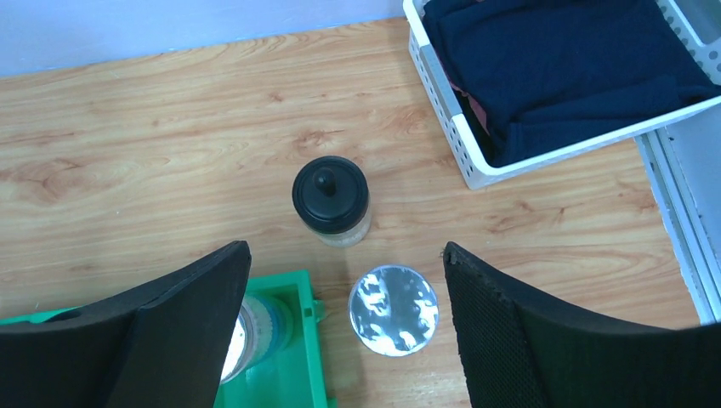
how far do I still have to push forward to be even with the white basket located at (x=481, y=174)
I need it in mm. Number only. 163
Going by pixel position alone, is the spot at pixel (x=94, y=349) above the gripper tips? no
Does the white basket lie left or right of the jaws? right
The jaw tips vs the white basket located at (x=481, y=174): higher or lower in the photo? lower
